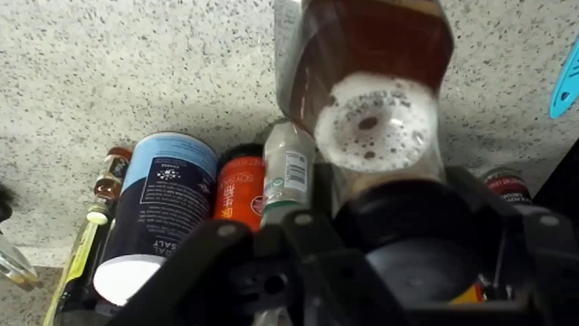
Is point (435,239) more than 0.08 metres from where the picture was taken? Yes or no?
Yes
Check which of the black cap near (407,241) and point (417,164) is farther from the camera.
It would be point (417,164).
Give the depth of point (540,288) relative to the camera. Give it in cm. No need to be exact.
Approximately 9 centimetres.
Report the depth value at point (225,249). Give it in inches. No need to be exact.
I'd say 4 inches.
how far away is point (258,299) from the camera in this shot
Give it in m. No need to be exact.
Estimated at 0.12 metres.
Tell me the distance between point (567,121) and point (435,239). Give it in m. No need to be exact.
Around 0.39 metres, point to point.
